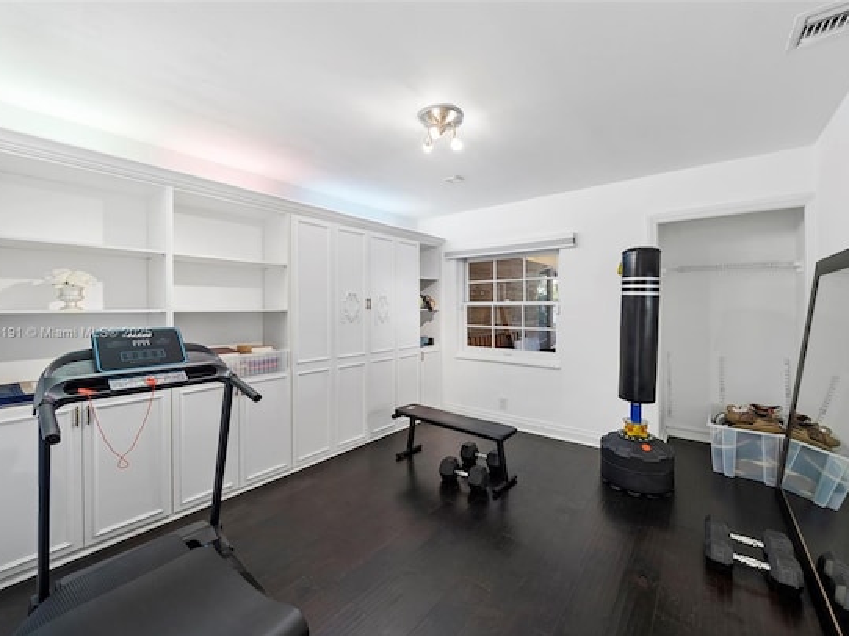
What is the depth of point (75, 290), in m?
2.328
